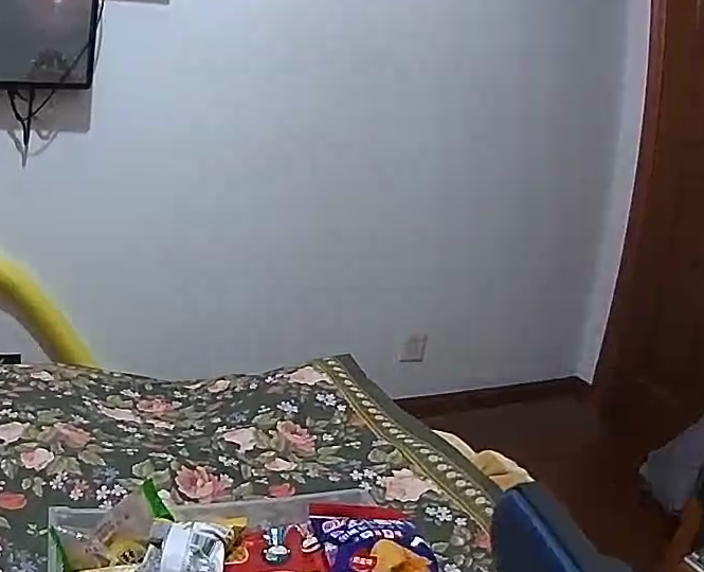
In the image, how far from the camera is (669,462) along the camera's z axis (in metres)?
1.743

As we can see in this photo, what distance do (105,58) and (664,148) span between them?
1.860 meters

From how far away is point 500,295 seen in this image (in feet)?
7.248

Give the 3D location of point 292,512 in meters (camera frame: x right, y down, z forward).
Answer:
(-0.043, 0.180, 0.496)

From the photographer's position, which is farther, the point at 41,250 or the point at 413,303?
the point at 413,303

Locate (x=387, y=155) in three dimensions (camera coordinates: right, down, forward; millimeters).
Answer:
(108, -370, 1833)

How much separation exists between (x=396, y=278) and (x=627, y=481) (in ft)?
3.306

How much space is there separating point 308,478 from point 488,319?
1.653 m

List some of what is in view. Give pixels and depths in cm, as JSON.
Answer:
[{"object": "blue-purple chip packet", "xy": [384, 560], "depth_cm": 37.9}, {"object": "silver sachet", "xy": [188, 555], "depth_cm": 36.7}]

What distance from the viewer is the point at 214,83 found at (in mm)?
1535

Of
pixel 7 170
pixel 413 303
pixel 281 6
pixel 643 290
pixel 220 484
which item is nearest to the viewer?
pixel 220 484

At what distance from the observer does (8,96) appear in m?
1.304

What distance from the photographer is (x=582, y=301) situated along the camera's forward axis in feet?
8.026

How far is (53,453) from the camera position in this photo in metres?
0.576

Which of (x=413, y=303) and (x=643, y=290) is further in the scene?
(x=643, y=290)

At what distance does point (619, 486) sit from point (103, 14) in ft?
6.505

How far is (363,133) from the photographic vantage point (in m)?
1.779

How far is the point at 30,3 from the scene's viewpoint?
3.931 feet
